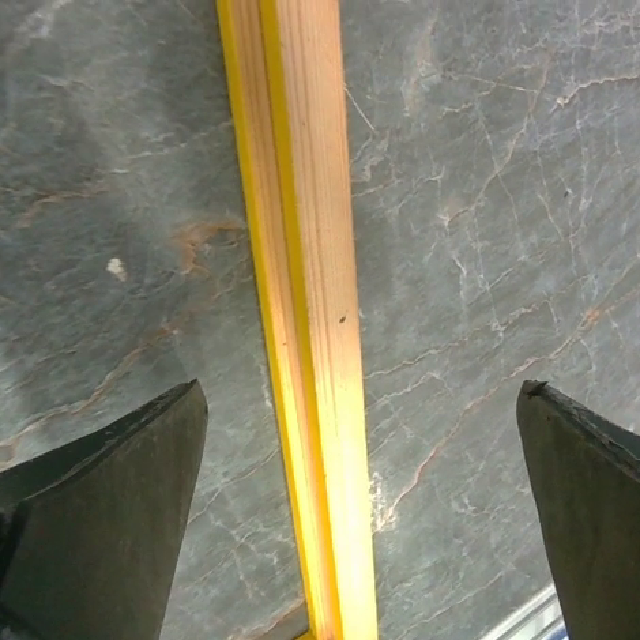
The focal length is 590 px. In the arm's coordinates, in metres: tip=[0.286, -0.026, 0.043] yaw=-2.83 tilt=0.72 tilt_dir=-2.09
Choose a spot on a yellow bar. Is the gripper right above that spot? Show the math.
Yellow bar: pixel (279, 33)
Going straight down, the gripper lands at: (316, 358)
Gap right in the image ≈ -0.006 m
Gap up in the image ≈ 0.082 m
Image right, in the arm's axes = (cos(yaw), sin(yaw)) = (cos(-2.83), sin(-2.83)) = (-0.952, -0.307)
Image up, in the arm's axes = (-sin(yaw), cos(yaw)) = (0.307, -0.952)
Move = gap right × image right + gap up × image up = -0.006 × (-0.952, -0.307) + 0.082 × (0.307, -0.952) = (0.031, -0.076) m
Target = tip + move = (0.286, -0.026) + (0.031, -0.076) = (0.317, -0.102) m
Length of the move = √(0.031² + (-0.076)²) = 0.082 m
Lined up (within 0.02 m)? 0.082 ≥ 0.02, so no
